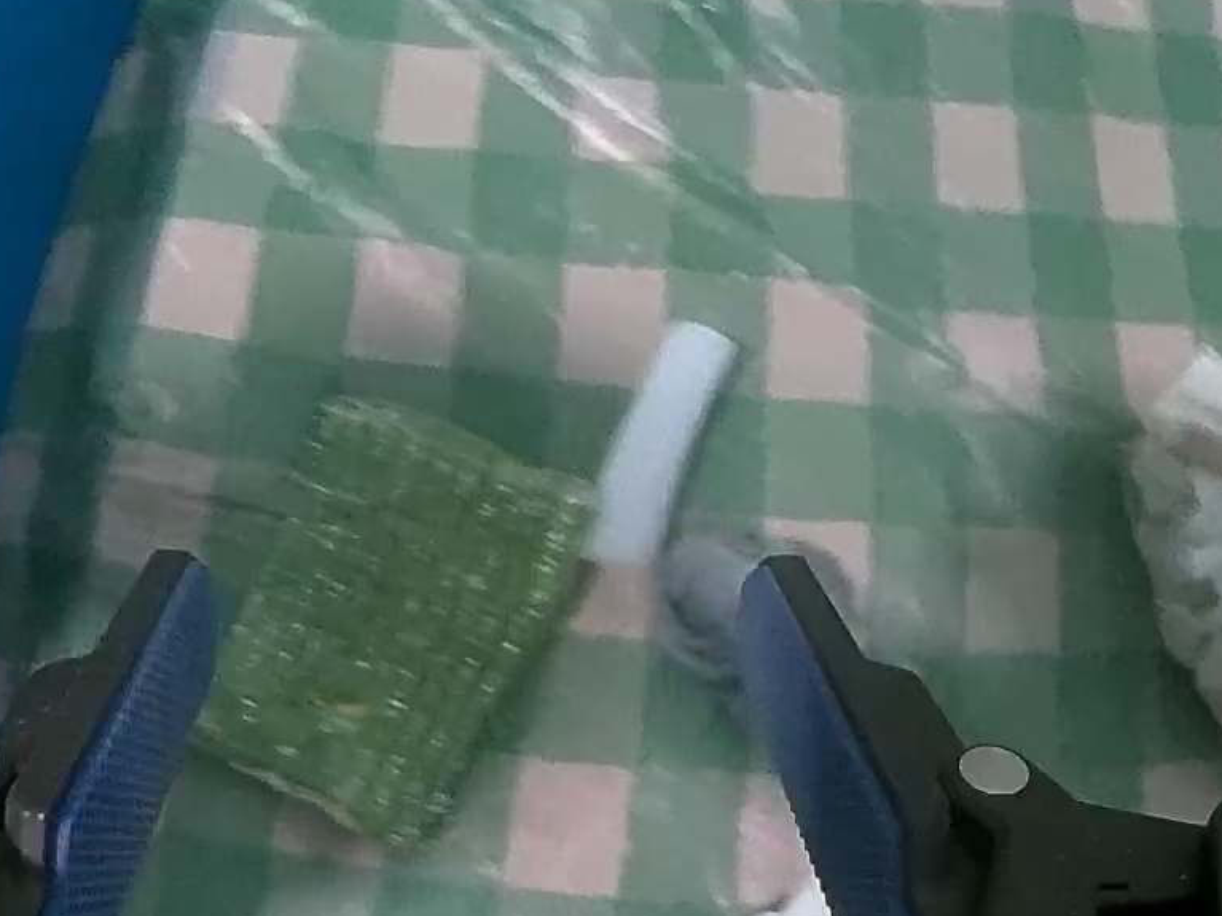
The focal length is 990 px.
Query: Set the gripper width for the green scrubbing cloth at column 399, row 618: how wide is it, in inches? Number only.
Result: 3.0
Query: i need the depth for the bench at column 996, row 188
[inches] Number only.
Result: 10.7
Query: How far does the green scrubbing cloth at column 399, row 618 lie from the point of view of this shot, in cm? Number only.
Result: 24.0
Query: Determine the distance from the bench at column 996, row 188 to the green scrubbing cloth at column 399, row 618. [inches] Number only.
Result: 8.5
